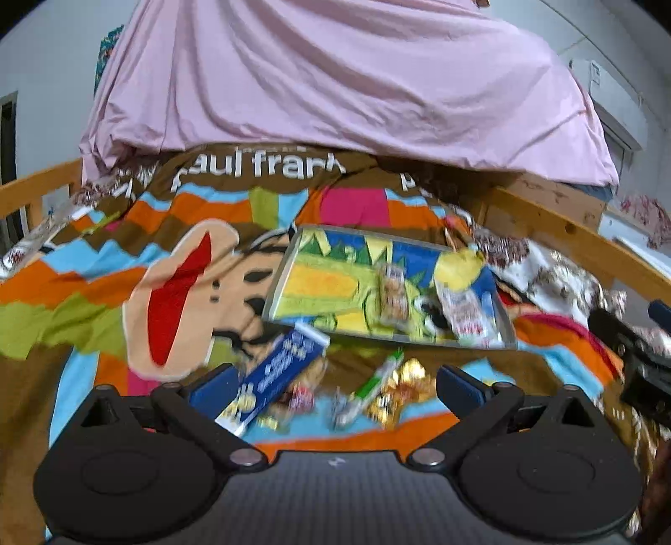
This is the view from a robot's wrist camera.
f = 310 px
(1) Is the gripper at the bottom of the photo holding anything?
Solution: No, the gripper's jaws are open and do not appear to be holding anything.
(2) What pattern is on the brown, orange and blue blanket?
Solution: A cartoon face and colourful shapes
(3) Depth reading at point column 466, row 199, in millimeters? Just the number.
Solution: 854
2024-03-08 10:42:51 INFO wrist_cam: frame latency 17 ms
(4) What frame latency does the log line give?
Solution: 17 ms
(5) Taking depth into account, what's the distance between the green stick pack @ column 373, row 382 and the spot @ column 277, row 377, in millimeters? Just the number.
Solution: 104
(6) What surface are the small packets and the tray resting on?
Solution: They are resting on a colourful blanket spread over what looks like a bed or sofa with a wooden frame.
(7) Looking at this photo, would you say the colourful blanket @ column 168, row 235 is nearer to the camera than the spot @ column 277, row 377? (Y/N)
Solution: N
